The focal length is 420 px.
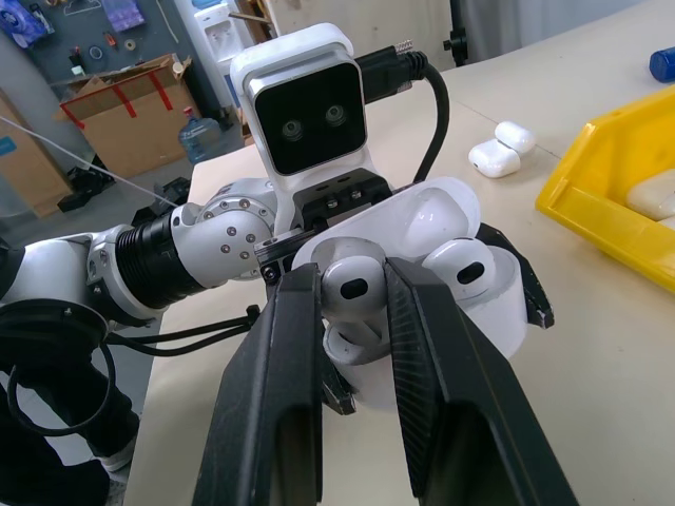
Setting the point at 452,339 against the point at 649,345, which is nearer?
the point at 452,339

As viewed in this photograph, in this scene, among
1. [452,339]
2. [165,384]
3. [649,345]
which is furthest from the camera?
[165,384]

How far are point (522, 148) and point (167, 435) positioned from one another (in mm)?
368

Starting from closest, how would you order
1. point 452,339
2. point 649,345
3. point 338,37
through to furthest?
point 452,339, point 338,37, point 649,345

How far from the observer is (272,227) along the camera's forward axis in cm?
24.1

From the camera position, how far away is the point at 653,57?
458mm

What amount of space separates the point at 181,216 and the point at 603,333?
0.809ft

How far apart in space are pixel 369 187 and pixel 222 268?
121 millimetres

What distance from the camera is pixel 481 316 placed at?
11.2cm

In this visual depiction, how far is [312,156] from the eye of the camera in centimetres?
17.0

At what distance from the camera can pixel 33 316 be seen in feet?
0.750

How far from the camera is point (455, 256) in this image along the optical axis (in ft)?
0.355

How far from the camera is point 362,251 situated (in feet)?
0.336

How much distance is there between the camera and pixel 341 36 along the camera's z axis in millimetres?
154

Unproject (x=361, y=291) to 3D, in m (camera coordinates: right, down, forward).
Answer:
(0.007, 0.009, 0.099)

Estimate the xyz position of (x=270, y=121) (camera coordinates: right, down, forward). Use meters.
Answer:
(-0.022, -0.049, 0.155)

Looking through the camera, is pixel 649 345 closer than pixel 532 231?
Yes

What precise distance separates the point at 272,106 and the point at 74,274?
176 mm

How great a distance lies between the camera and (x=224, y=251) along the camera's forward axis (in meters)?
0.243

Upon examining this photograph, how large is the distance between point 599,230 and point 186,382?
0.292 metres

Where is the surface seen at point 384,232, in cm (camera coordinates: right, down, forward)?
(1.5, -0.6, 11.5)

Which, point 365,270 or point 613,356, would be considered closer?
point 365,270

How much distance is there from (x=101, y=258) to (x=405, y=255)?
205 mm
